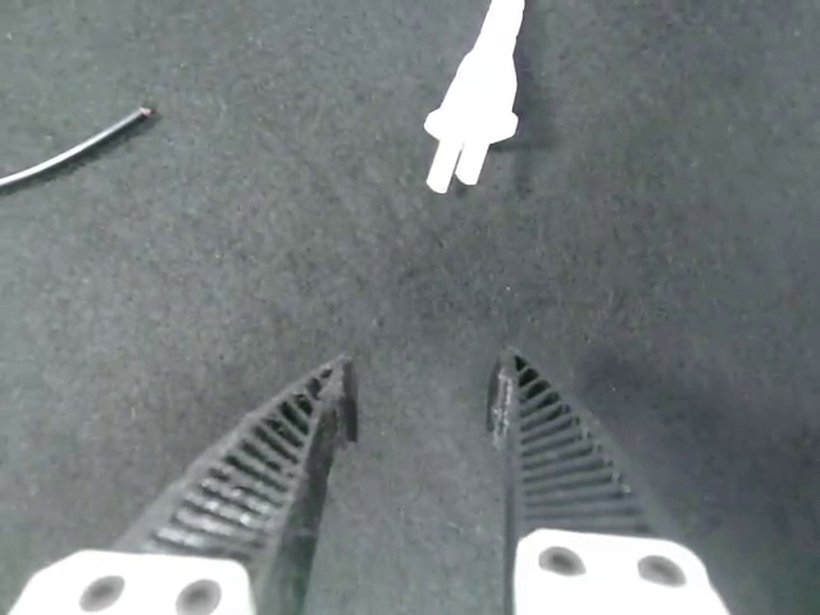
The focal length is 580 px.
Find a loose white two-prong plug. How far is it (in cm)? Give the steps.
Position in the image: (474, 101)
Edges: (434, 191), (516, 43)
Size in the image = sqrt((516 - 434)^2 + (191 - 43)^2) = 169 px
Physical size ≈ 4.2 cm
Depth = focal length * physical size / size in the image = 580 * 4.2 / 169 = 14.4 cm
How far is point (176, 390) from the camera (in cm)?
16.4
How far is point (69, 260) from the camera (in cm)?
17.1
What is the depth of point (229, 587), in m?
0.072
